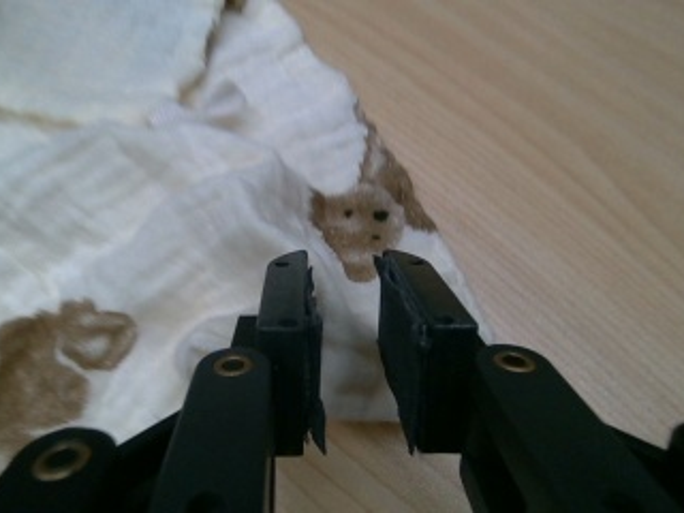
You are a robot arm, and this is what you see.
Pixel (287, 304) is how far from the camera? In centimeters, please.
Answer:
7.9 cm
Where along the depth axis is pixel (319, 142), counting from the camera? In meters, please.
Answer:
0.166 m
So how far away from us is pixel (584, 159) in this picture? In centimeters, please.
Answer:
17.3 cm
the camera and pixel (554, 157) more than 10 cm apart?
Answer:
Yep
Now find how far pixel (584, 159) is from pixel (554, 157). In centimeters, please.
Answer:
1.1 cm
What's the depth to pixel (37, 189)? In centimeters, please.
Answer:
13.6 cm
